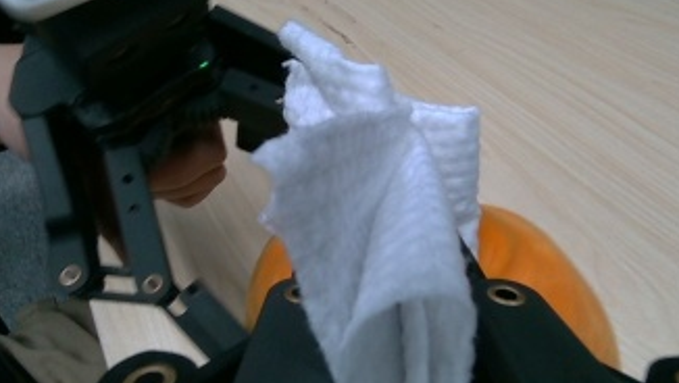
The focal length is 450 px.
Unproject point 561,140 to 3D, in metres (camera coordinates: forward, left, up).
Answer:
(0.313, -0.153, 0.035)

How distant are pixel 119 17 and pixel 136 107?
0.089 feet

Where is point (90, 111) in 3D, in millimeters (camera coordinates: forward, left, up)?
(138, 77, 25)

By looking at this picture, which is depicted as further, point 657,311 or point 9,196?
point 9,196

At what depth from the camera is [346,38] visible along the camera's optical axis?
1.362 feet

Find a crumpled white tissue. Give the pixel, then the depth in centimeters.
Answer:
(382,209), 6.9 centimeters

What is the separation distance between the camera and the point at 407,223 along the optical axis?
0.213 feet

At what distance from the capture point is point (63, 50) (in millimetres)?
131

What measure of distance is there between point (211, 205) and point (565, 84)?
0.28 m

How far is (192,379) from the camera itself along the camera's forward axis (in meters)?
0.06

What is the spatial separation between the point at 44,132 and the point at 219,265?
0.14m

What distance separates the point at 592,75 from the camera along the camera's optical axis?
1.177 feet

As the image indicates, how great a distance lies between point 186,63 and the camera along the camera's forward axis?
152mm

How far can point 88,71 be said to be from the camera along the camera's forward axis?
0.13 m

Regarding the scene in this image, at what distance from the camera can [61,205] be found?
0.13 meters

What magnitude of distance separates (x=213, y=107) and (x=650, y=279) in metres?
0.24

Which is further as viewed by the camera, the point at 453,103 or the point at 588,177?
the point at 453,103

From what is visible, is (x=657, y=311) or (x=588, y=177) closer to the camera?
(x=657, y=311)

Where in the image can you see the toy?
[538,261]
